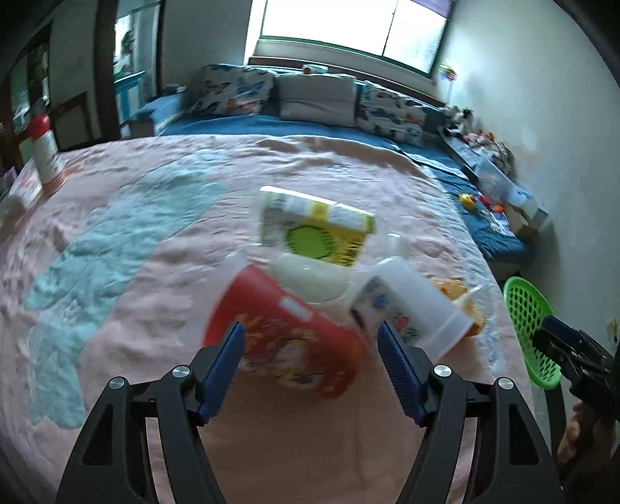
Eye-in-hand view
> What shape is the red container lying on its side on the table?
It is roughly cylindrical, like a cup or tub.
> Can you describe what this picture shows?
Several containers and packages lie in a group on a cloth-covered table in front of black gripper jaws, with a blue sofa with cushions under a window behind.
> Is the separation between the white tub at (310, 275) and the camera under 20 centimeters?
no
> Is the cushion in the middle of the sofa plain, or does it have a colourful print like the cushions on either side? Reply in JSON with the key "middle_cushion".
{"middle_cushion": "plain"}
